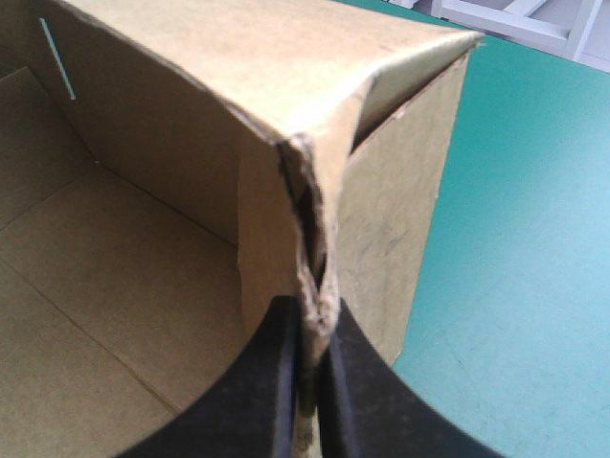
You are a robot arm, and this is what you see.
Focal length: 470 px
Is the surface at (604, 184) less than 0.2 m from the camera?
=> no
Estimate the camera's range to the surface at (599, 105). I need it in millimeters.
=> 426 mm
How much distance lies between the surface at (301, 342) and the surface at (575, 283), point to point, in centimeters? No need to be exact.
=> 27 cm
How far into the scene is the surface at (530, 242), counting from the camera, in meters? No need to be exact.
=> 0.33 m
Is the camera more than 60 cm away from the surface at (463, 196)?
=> no
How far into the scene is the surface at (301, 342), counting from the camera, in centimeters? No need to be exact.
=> 10 cm
